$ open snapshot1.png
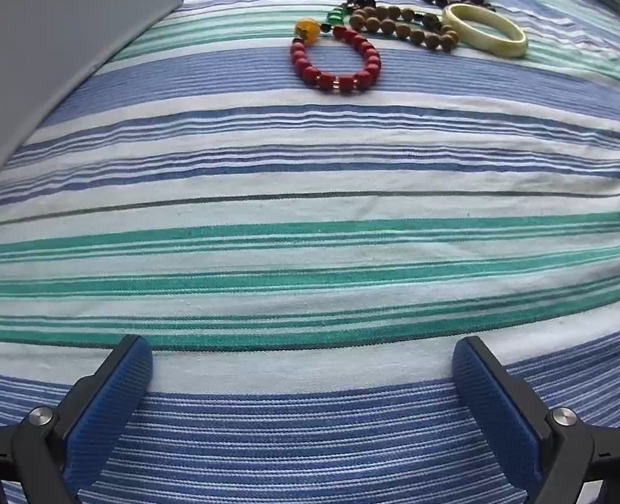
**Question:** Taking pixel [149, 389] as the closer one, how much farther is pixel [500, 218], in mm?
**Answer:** Approx. 36 millimetres.

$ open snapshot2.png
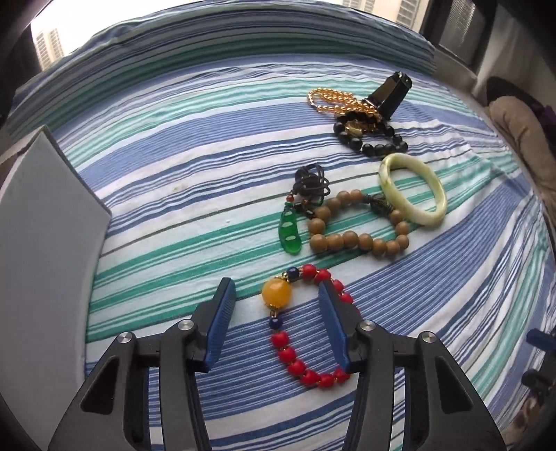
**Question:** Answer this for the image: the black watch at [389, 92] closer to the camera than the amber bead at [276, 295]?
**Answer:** No.

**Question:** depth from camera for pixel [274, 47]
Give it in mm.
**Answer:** Approx. 309 millimetres.

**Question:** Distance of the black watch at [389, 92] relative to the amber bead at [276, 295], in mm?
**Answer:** Approx. 238 millimetres.

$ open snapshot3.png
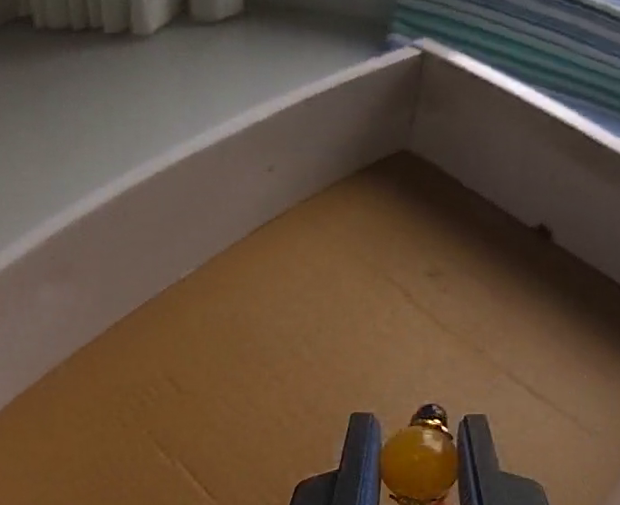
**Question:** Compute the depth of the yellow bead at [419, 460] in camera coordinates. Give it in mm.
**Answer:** Approx. 94 millimetres.

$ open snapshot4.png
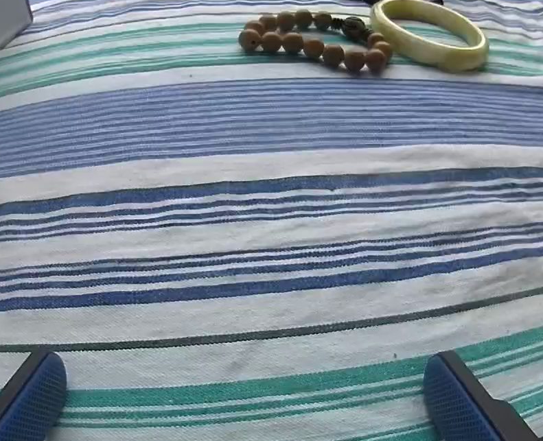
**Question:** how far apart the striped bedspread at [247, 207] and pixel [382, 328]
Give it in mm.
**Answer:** Approx. 60 millimetres.

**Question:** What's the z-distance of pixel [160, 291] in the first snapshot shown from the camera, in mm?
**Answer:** Approx. 119 millimetres.

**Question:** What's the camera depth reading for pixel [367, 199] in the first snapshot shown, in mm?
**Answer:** Approx. 142 millimetres.

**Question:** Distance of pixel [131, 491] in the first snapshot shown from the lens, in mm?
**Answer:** Approx. 84 millimetres.

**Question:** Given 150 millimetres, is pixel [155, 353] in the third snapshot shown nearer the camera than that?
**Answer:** No.

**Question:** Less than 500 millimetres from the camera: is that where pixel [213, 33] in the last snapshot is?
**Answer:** Yes.

